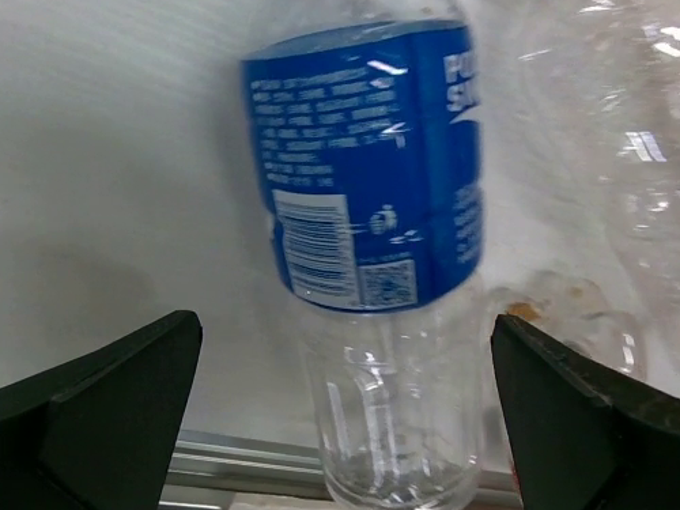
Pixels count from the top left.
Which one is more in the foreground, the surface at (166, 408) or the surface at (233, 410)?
The surface at (166, 408).

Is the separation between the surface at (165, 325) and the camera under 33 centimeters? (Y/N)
Y.

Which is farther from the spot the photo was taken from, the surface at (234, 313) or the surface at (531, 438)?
The surface at (234, 313).

